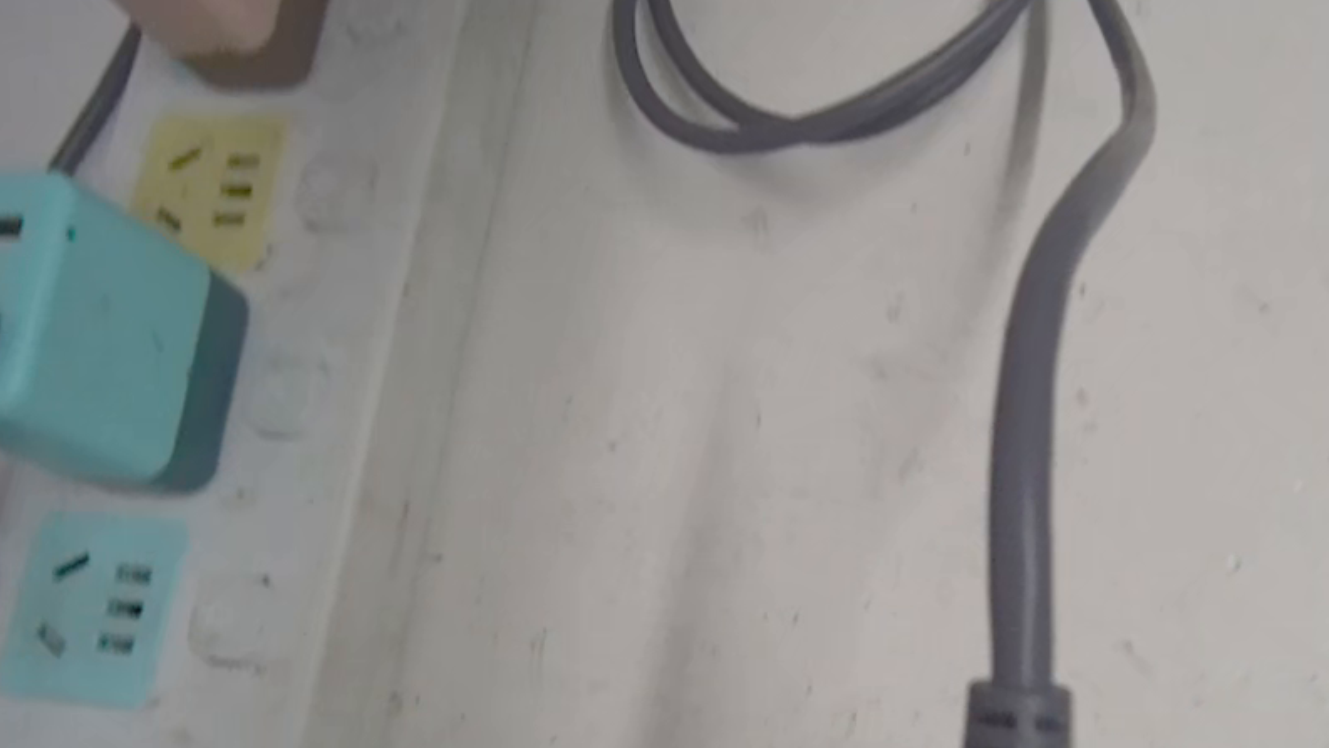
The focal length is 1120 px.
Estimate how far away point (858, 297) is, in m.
0.239
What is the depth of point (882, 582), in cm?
22.3
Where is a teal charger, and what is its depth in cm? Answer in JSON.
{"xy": [103, 384], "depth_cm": 20.2}
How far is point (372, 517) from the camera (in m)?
0.232
